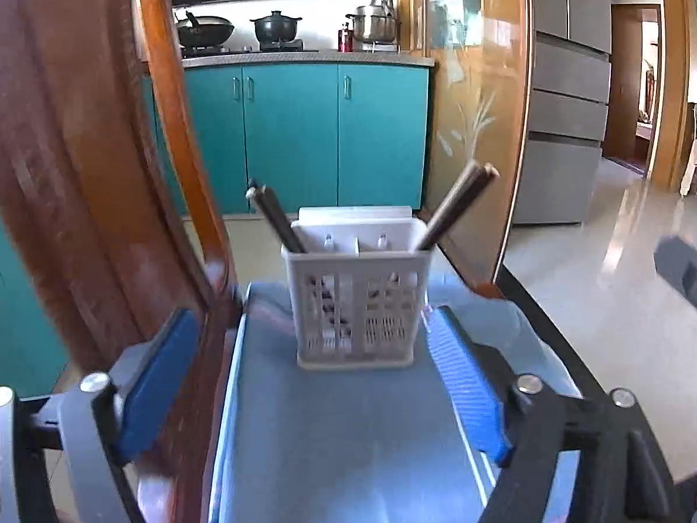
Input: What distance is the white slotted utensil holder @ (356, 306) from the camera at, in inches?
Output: 13.9 in or so.
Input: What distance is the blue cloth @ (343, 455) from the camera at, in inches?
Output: 10.9 in or so.
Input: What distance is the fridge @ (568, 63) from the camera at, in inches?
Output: 53.2 in or so.
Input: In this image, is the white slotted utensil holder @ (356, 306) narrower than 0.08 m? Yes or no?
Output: No
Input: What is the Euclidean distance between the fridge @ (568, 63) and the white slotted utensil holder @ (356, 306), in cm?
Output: Approximately 182.1 cm.
